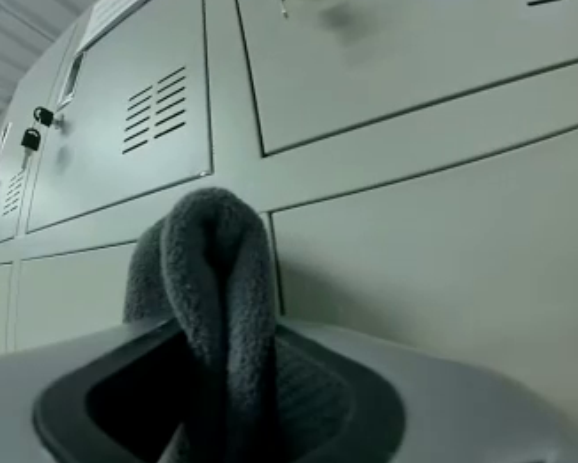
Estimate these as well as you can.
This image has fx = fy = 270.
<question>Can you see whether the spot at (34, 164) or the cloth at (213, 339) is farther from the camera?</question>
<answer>spot at (34, 164)</answer>
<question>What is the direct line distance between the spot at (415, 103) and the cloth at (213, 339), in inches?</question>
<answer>5.2</answer>
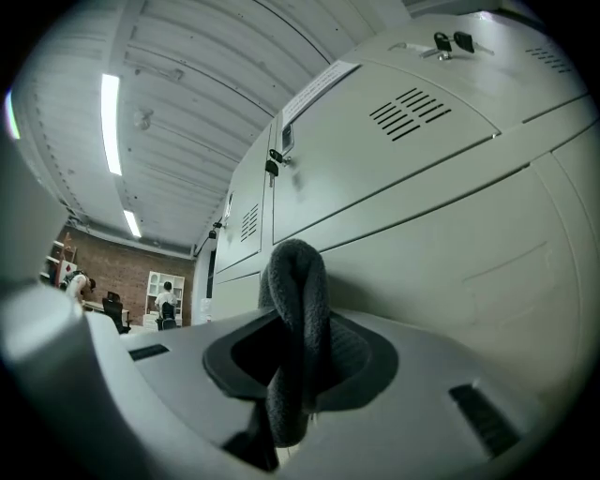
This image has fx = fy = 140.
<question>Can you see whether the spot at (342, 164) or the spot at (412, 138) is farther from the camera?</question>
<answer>spot at (342, 164)</answer>
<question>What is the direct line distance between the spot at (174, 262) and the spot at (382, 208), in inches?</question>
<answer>194.2</answer>
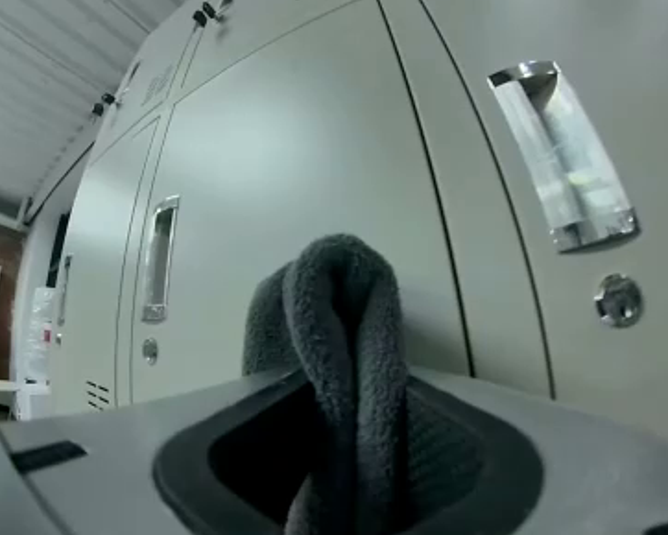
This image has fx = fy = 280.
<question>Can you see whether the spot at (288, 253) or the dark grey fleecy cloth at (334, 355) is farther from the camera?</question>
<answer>spot at (288, 253)</answer>
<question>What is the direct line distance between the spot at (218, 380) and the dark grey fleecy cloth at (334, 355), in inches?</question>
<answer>4.2</answer>
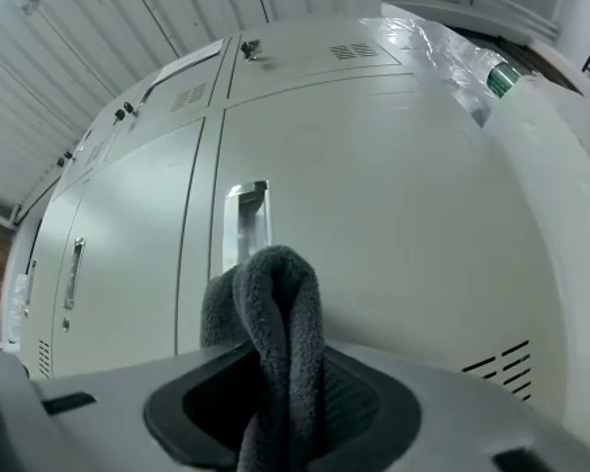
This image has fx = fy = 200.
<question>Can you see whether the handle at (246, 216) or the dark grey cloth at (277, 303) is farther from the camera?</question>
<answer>handle</answer>
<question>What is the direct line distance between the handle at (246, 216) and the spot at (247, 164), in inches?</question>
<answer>2.4</answer>
